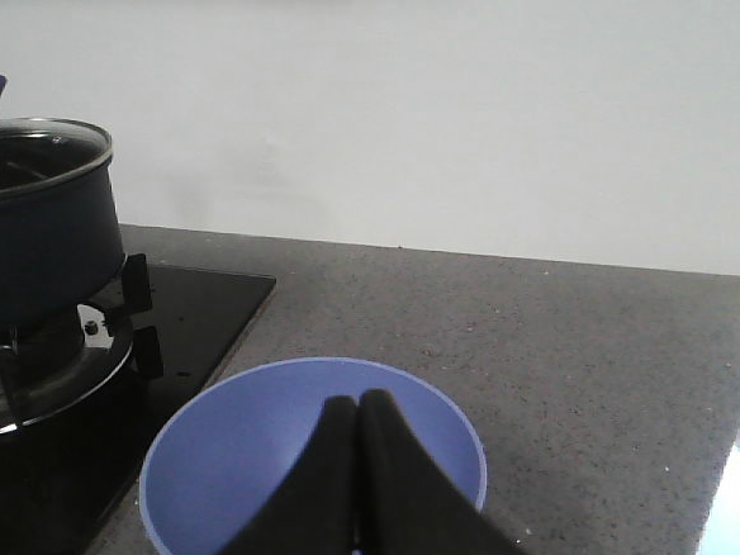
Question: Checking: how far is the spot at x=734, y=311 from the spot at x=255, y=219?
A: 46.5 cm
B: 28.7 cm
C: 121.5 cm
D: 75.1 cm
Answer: A

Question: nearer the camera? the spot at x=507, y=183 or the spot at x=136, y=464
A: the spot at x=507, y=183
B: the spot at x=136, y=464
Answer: B

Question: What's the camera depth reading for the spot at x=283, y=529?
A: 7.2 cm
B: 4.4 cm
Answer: A

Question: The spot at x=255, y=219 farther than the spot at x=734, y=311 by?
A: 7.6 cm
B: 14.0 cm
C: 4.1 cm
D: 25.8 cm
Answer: B

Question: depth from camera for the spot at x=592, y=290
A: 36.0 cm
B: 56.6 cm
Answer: B

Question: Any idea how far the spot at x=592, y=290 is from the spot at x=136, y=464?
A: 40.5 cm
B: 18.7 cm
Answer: A

